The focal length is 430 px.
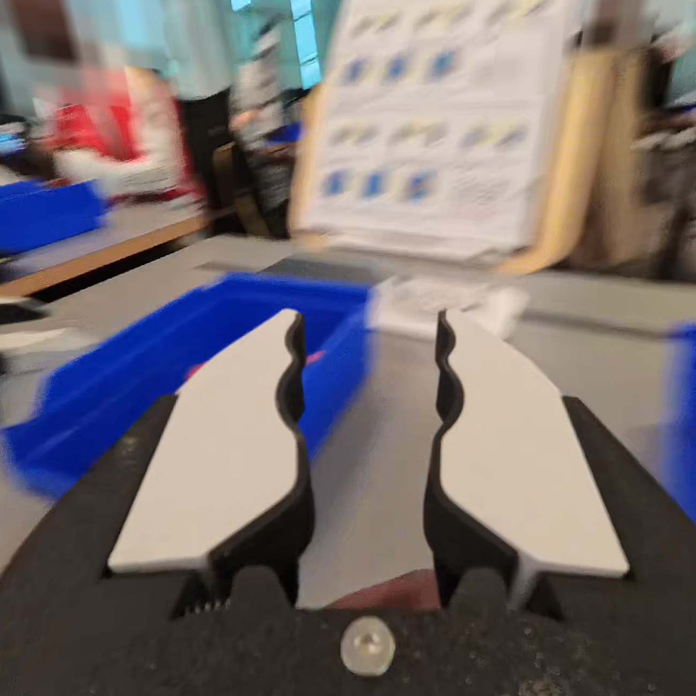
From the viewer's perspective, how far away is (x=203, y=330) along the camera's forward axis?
52.4cm

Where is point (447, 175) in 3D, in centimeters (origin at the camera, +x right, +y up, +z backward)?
(11.3, 19.4, -47.9)

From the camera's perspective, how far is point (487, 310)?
607 millimetres

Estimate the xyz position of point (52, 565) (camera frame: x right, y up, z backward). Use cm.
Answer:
(-4.1, -3.0, -6.4)

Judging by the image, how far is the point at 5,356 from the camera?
0.857ft

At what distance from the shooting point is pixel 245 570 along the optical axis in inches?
2.40

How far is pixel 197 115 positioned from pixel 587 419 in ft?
6.18

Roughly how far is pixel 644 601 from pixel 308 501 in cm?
5.1

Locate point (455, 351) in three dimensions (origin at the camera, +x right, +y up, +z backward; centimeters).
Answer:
(2.7, -0.1, -10.5)

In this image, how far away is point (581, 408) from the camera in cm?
8.7

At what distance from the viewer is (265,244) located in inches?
38.73

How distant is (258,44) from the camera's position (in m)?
1.33

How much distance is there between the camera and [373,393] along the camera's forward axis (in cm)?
47.7

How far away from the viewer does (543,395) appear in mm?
90
